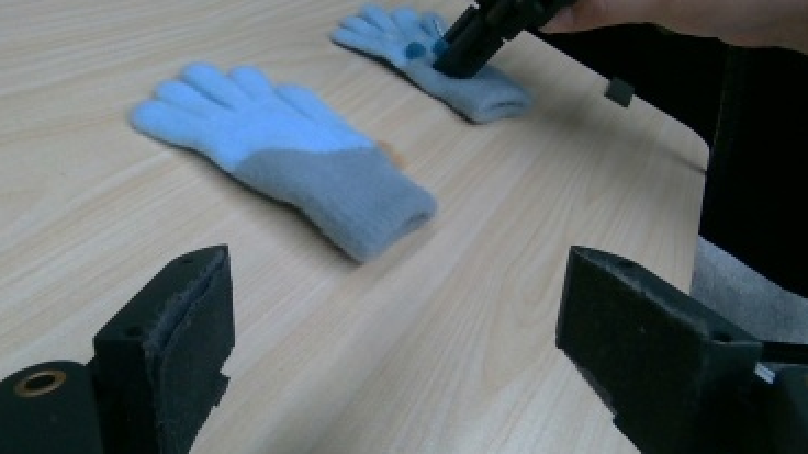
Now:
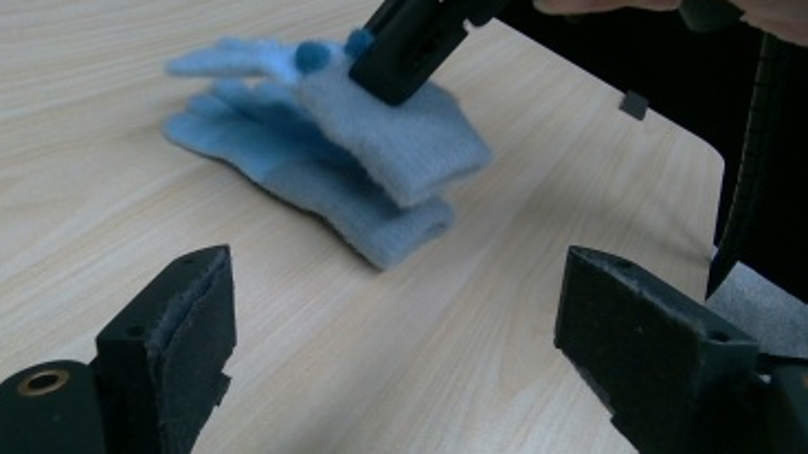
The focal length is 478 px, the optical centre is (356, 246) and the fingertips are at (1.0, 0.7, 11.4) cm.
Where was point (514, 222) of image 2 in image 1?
[498, 212]
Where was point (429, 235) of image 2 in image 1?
[410, 227]
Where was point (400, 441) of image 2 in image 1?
[379, 442]
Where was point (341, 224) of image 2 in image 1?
[317, 216]
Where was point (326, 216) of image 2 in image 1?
[301, 207]
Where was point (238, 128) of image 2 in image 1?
[209, 116]
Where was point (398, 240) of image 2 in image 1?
[377, 232]
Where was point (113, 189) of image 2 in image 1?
[74, 181]
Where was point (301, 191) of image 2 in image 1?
[276, 182]
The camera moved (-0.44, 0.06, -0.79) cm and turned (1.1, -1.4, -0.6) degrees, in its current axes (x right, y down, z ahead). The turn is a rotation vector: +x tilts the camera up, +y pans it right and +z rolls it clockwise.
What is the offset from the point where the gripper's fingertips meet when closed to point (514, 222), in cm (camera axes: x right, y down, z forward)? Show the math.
Match in image 1: (498, 212)
Lens distortion: small
Corrected for the turn = (498, 212) rotated by (-1.1, 1.4, 0.6) degrees = (511, 223)
Shift in x = 511 - 514 = -3 px, too small to triangulate
Estimated depth ≈ 24.8 cm
Right of the camera = (x - centre x) × depth / focal length = (514 - 356) × 24.8 / 478 = 8.2 cm
Down from the camera = (y - centre y) × depth / focal length = (222 - 246) × 24.8 / 478 = -1.2 cm
Offset = (right, down, depth) - fingertips = (8.2, -1.2, 24.8) - (1.0, 0.7, 11.4) = (7.2, -1.9, 13.4) cm
Would the fingertips close on that exact spot? no
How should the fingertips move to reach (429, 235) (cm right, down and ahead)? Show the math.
Match in image 1: (410, 227)
Lens distortion: small
Corrected for the turn = (410, 227) rotated by (-1.1, 1.4, 0.6) degrees = (422, 237)
Shift in x = 422 - 429 = -7 px, too small to triangulate
Estimated depth ≈ 21.0 cm
Right of the camera = (x - centre x) × depth / focal length = (429 - 356) × 21.0 / 478 = 3.2 cm
Down from the camera = (y - centre y) × depth / focal length = (235 - 246) × 21.0 / 478 = -0.5 cm
Offset = (right, down, depth) - fingertips = (3.2, -0.5, 21.0) - (1.0, 0.7, 11.4) = (2.2, -1.2, 9.6) cm
Would the fingertips close on that exact spot? no
